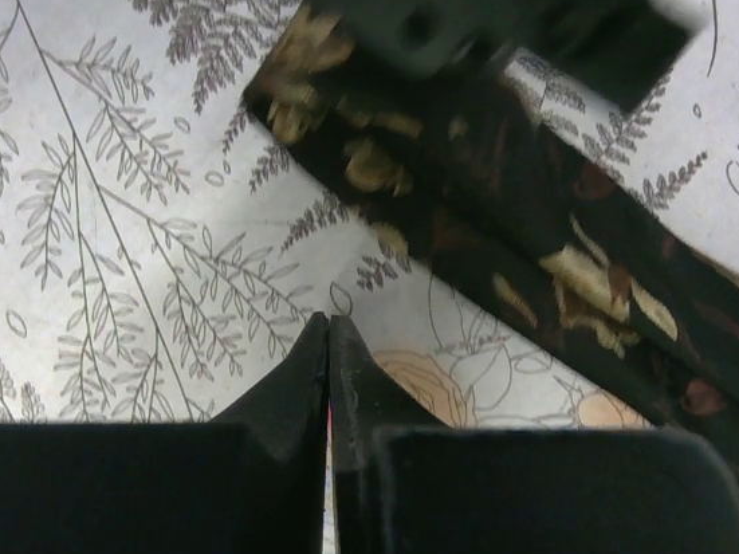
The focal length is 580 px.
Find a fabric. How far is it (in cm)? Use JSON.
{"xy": [482, 197], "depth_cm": 14.3}
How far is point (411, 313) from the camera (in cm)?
15.2
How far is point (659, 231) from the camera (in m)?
0.142
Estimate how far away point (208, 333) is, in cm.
15.5
